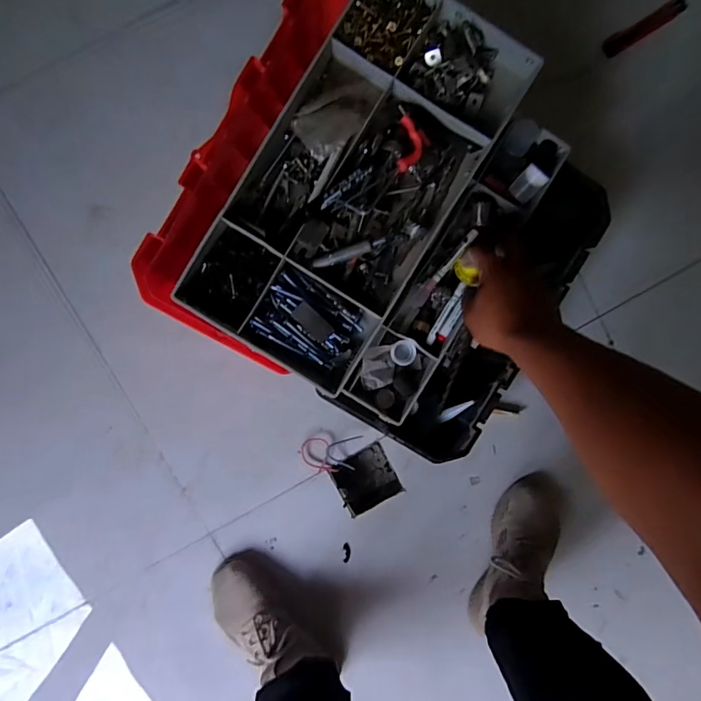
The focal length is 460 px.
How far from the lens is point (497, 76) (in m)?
0.505

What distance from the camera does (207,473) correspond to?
0.802 m

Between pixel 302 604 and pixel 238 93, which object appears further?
pixel 302 604

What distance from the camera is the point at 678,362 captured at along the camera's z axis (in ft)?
2.605

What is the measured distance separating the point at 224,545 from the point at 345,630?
27.0cm

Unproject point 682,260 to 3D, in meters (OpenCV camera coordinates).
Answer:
(0.671, -0.181, 0.934)

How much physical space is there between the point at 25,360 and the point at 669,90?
1413 millimetres

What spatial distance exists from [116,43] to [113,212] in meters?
0.263

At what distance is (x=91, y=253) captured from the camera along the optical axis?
2.501 ft

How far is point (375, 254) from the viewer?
51.0 centimetres

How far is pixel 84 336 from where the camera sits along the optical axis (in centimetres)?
77.0

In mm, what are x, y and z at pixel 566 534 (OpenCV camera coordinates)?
(437, 372, 933)

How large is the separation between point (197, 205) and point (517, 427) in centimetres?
62.7

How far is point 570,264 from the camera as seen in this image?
66.7cm

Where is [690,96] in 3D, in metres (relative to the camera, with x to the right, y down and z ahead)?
(0.751, -0.560, 1.018)

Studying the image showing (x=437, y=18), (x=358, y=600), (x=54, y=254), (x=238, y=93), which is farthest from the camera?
(x=358, y=600)

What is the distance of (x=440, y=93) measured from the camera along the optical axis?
1.613ft

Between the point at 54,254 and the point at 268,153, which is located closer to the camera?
the point at 268,153

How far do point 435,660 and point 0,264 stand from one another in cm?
102.2

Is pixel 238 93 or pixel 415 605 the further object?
pixel 415 605

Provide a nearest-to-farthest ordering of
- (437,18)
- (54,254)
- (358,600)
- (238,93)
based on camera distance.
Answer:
1. (437,18)
2. (238,93)
3. (54,254)
4. (358,600)

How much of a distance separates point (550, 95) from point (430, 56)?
1.173ft

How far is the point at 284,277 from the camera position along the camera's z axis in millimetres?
501
